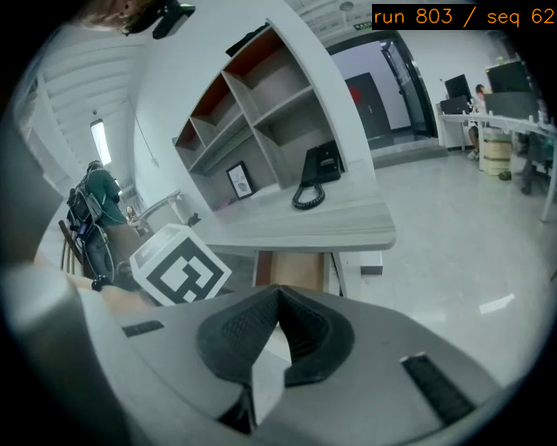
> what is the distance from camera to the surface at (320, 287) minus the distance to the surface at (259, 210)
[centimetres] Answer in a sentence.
That's about -14.7 cm.
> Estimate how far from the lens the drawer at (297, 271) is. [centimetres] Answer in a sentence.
It's roughly 31.0 cm from the lens.
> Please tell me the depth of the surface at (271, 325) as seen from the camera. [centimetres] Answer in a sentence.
The depth is 8.7 cm.
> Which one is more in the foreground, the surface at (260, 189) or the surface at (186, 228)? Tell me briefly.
The surface at (186, 228), by the look of it.
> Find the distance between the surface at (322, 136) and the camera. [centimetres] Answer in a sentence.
Its depth is about 44.6 cm.
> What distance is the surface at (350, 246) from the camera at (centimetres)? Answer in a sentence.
It's 13.8 cm away.
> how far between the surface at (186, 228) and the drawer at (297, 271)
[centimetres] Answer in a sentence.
That's roughly 27.2 cm.
